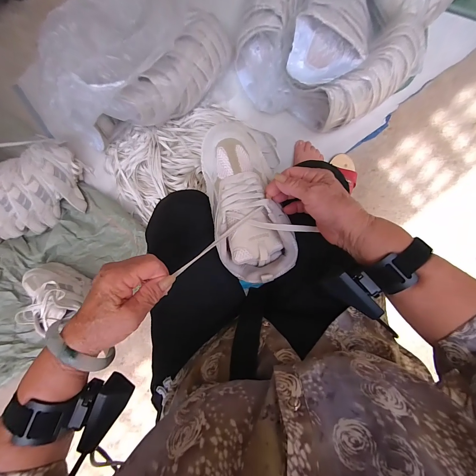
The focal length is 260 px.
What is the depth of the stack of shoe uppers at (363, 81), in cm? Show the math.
Edge pixels: (305, 124), (427, 28)
True span ≈ 40.8 cm
Span in the image = √((427 - 305)² + (124 - 28)²) = 155 px
Depth = focal length × true span / span in the image = 260 × 40.8 / 155 = 68.4 cm
